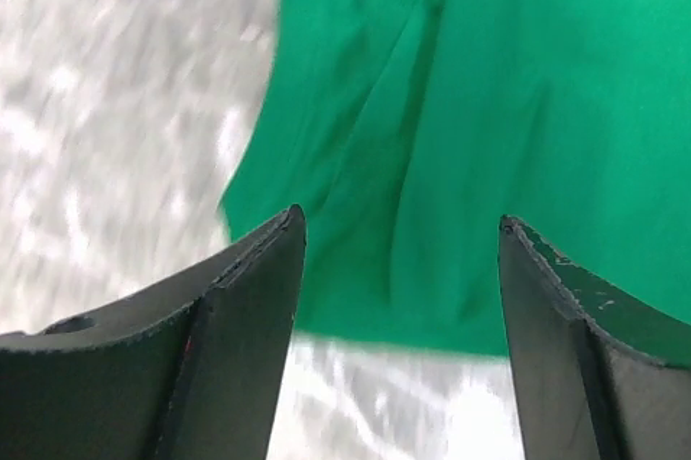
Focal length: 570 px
Prompt: Determine whether the green cloth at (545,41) is within 8 centimeters of the end-effector fingertips. (Y/N)
Response: N

